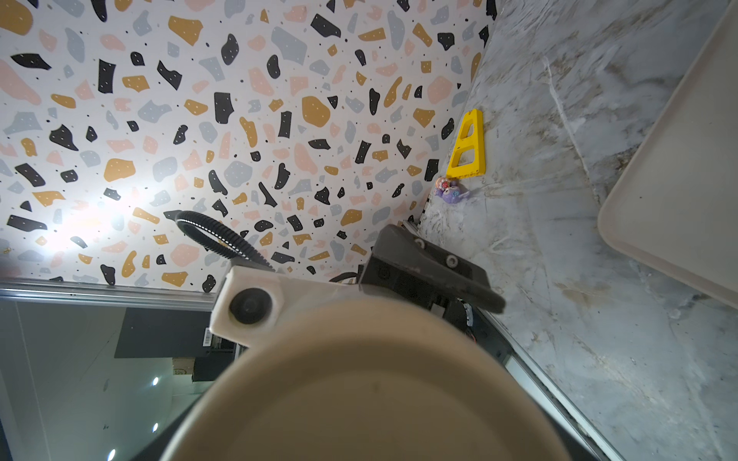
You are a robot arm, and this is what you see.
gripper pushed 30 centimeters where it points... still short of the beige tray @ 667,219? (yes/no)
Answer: No
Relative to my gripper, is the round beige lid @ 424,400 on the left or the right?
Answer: Right
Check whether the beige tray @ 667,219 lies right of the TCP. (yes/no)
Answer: Yes
